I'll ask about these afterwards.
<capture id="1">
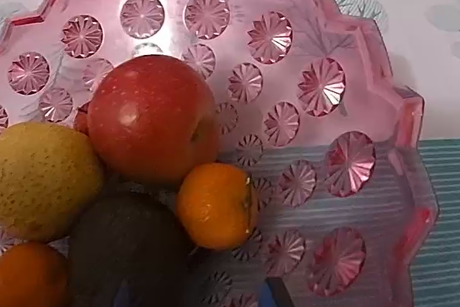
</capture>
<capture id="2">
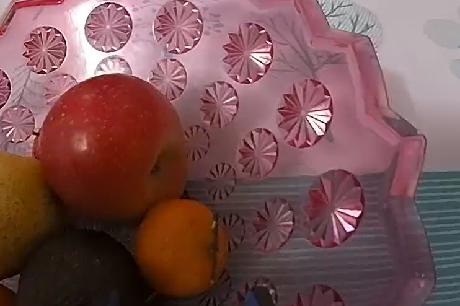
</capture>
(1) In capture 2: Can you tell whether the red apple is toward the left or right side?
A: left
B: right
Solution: A
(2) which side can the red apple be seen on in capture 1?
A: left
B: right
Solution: A
